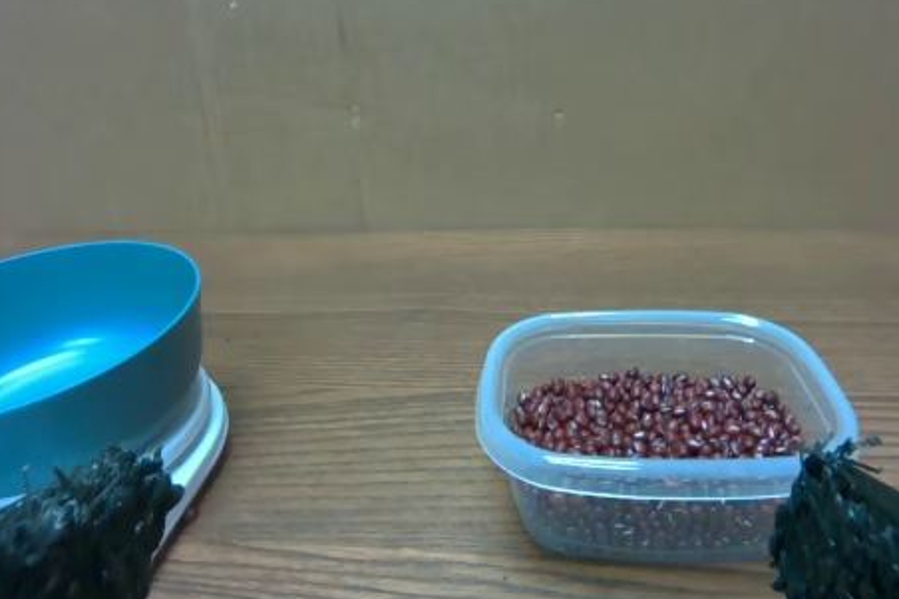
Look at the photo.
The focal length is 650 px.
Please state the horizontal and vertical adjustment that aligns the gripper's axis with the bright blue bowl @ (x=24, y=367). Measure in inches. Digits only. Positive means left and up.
10.5, -5.7
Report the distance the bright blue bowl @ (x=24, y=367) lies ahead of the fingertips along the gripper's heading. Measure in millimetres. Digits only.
235
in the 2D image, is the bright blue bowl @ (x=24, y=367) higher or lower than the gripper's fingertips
higher
